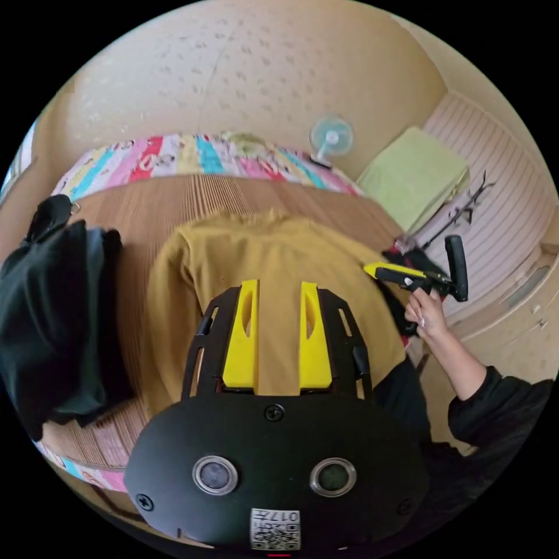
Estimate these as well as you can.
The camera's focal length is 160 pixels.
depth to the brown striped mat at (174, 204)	16 in
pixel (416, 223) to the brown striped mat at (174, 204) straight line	86 in
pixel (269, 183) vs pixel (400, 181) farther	pixel (400, 181)
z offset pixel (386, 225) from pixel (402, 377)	20 in
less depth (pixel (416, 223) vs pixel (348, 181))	pixel (348, 181)
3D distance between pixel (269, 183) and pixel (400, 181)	69 in
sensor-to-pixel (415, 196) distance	51 in
